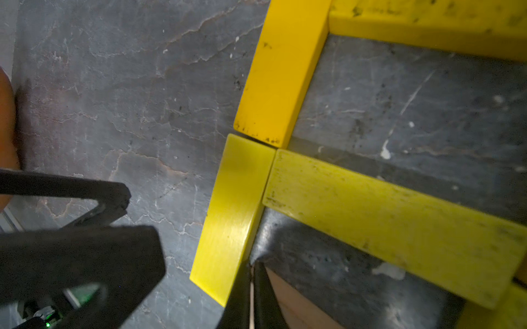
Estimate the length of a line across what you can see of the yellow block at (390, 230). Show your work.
Actual span ≈ 2.8 cm
Opposite edges: (381, 258), (406, 188)
Apparent span = sqrt((406 - 381)^2 + (258 - 188)^2) = 74 px
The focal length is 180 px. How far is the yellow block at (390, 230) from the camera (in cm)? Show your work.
Depth = focal length * actual span / apparent span = 180 * 2.8 / 74 = 6.8 cm
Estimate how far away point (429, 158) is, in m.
0.08
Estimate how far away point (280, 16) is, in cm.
8.6
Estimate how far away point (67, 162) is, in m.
0.20
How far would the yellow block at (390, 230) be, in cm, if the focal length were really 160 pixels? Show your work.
Depth = focal length * actual span / apparent span = 160 * 2.8 / 74 = 6.1 cm
